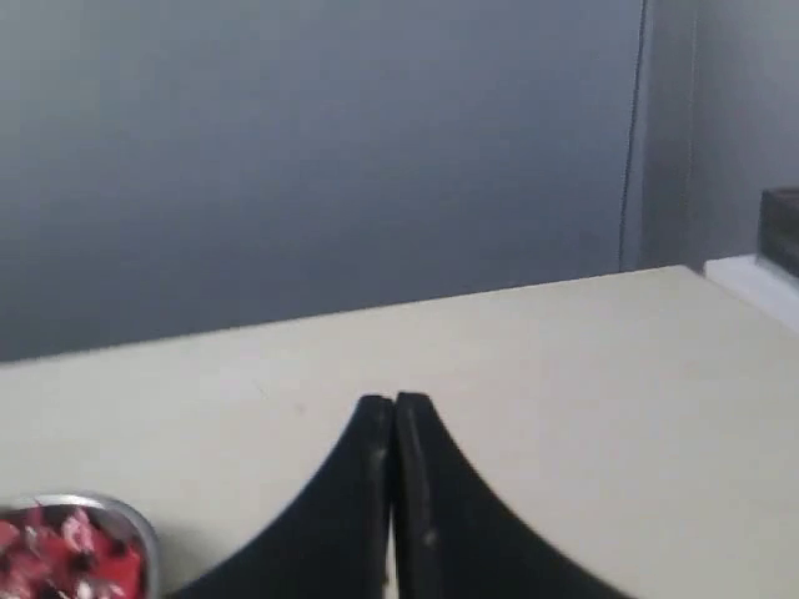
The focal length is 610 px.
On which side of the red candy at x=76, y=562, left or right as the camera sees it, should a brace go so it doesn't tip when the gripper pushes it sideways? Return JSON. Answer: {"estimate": "left"}
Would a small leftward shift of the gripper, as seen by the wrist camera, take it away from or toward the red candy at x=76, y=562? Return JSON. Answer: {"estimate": "toward"}
